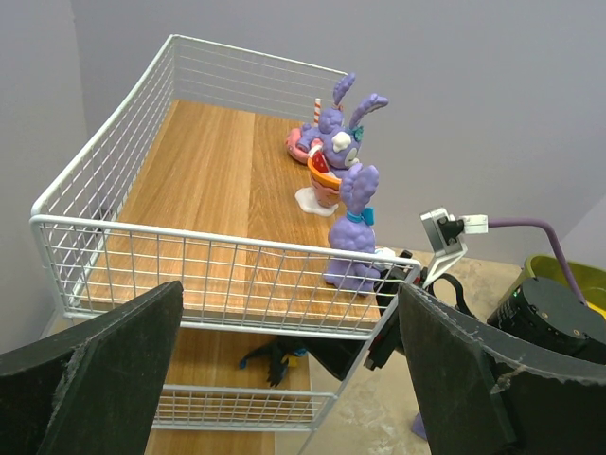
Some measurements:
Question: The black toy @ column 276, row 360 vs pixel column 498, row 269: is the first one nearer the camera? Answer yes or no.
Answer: Yes

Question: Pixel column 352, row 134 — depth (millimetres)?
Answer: 288 mm

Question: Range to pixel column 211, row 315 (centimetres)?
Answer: 23.0 cm

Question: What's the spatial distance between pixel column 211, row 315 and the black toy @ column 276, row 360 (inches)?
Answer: 6.2 in

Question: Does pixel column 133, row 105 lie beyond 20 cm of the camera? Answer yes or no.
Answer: Yes

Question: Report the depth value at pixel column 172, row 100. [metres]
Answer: 0.420 m

